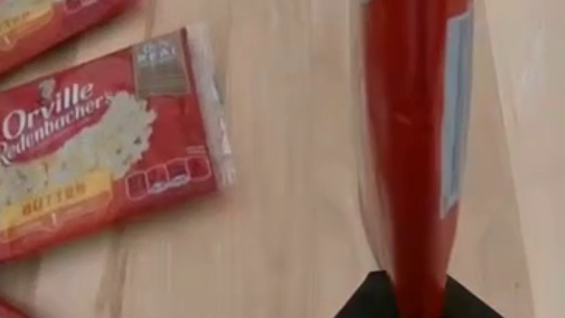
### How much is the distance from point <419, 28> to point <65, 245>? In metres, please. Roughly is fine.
approx. 0.24 metres

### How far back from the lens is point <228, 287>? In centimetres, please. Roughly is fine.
approx. 23 centimetres

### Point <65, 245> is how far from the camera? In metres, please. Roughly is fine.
approx. 0.26 metres

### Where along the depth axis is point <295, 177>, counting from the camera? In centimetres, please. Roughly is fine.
approx. 25 centimetres

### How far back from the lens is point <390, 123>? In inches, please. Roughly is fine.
approx. 3 inches

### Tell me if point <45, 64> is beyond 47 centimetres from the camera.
no

